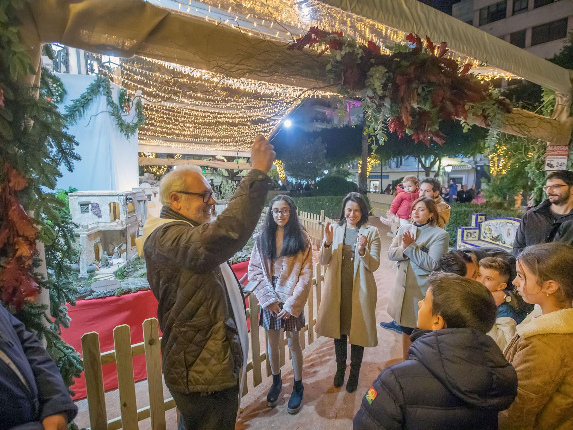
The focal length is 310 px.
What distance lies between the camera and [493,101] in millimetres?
2840

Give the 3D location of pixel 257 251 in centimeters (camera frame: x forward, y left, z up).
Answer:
(285, 26, -33)

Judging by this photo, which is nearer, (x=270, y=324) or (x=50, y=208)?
(x=50, y=208)

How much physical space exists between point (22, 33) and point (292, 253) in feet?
7.13

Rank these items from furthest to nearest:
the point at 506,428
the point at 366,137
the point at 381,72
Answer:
the point at 366,137 > the point at 381,72 > the point at 506,428

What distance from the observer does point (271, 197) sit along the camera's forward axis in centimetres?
1466

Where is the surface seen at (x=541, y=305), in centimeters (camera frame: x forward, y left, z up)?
(147, -123, -43)

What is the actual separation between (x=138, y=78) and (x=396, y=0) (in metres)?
2.86

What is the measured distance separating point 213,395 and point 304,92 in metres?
2.00

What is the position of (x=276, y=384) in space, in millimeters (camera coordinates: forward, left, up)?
(2800, 88, -1523)

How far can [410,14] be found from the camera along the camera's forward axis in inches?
105

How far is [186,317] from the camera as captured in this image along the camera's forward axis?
1.55m

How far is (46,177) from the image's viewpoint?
1.55 meters

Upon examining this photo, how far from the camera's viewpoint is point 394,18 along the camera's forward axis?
257 cm

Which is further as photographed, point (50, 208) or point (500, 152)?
point (500, 152)

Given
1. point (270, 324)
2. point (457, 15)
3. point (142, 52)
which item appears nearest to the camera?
point (142, 52)

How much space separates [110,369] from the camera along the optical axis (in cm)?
312

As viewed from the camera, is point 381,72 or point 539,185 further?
point 539,185

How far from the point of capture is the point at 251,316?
293 cm

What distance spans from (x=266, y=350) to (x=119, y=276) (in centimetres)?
194

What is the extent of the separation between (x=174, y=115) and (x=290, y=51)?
4.02 m

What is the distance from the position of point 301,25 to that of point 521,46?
94.9ft

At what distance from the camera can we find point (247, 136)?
7784mm
